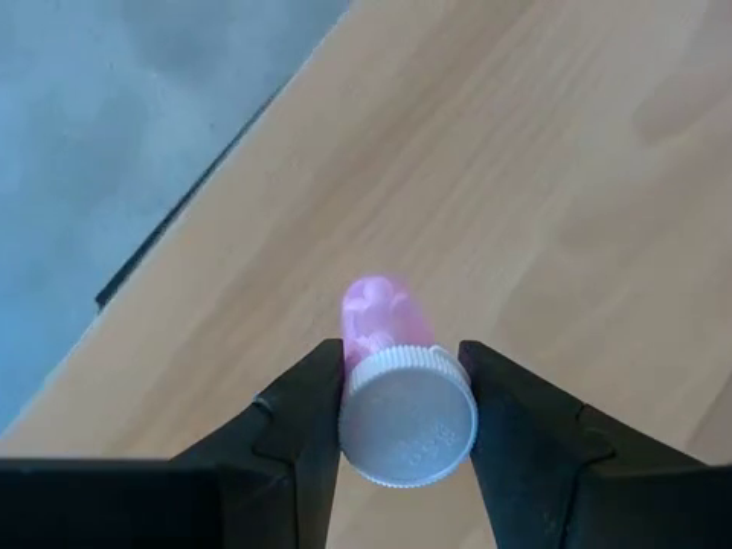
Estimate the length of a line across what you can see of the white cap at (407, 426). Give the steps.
Real span ≈ 2.6 cm
Endpoints: (407, 346), (407, 487)
Span in pixels = 487 - 346 = 141 px
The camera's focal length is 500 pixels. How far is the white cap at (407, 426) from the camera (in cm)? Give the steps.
Depth = focal length × real span / span in pixels = 500 × 2.6 / 141 = 9.2 cm
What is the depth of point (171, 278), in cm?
18.2
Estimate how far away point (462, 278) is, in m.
0.179
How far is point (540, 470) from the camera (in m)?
0.069
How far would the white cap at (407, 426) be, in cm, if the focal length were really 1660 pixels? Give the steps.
Depth = focal length × real span / span in pixels = 1660 × 2.6 / 141 = 30.6 cm
